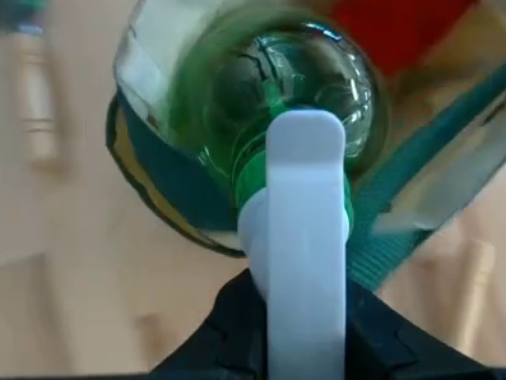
> I want to know how far the wooden handle located at (36,105) is from the camera. [meters]
0.268 m
> will need to grip the wooden handle located at (36,105), how wide is it
[meters]
0.022 m
> The wooden handle located at (36,105), length end to end (meters)?
0.089 m
